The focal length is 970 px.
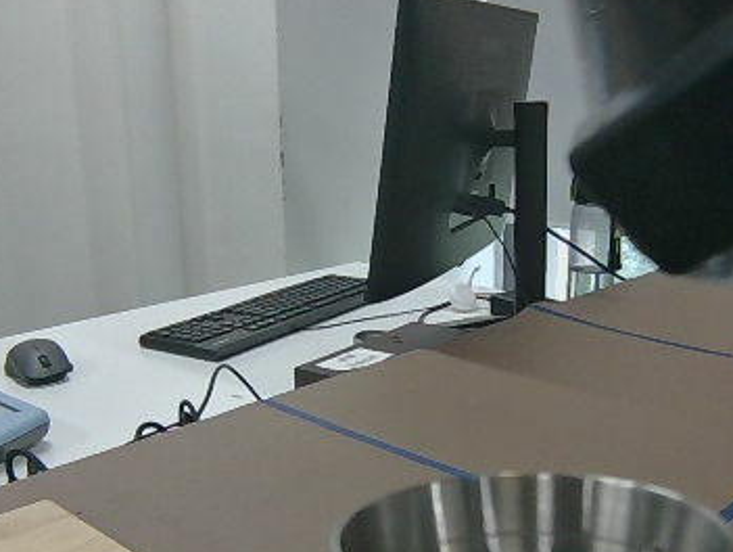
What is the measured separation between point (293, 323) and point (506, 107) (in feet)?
1.409

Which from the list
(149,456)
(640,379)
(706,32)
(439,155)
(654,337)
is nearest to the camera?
(706,32)

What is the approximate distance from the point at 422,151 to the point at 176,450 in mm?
453

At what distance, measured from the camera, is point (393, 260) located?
1.048 meters

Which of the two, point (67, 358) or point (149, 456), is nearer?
point (149, 456)

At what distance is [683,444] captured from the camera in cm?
73.3

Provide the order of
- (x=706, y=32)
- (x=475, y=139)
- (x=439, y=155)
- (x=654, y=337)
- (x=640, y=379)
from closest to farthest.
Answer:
1. (x=706, y=32)
2. (x=640, y=379)
3. (x=654, y=337)
4. (x=439, y=155)
5. (x=475, y=139)

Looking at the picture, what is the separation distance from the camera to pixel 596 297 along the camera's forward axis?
1.202 metres

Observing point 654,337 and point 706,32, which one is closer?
point 706,32

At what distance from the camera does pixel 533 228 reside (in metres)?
1.205

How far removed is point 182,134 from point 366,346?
5.856 feet

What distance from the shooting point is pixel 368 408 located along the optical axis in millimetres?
822

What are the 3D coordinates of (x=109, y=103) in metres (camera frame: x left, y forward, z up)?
(0.715, 2.858, 0.478)

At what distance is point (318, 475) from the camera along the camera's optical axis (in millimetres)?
692

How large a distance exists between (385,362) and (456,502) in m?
0.670

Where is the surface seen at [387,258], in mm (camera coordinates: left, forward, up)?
(-23, 1037, 18)

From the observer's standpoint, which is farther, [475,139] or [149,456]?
[475,139]

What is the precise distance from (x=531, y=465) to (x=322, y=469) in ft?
0.505

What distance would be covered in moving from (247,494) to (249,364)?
61.2 cm

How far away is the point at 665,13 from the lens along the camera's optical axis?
0.108 metres

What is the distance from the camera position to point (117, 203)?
2910 mm

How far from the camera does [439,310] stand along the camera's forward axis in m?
1.493

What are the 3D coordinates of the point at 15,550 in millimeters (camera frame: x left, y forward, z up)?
(199, 561, -157)
